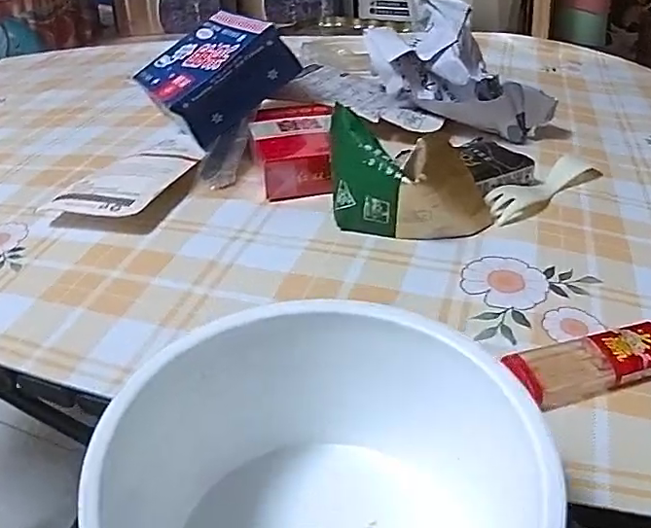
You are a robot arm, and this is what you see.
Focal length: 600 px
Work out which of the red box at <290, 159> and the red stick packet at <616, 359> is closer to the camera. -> red stick packet
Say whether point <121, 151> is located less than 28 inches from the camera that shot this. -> Yes
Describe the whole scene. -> A round table with a checked, flowery cover holds a scatter of packaging, crumpled paper and a pale plastic fork. A large white round container sits in the foreground, and a clear packet with red ends lies to its right.
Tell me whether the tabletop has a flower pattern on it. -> Yes, it does.
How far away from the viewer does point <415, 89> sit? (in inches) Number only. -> 15.1
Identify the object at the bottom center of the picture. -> It is a round white container, like a tub or bowl.
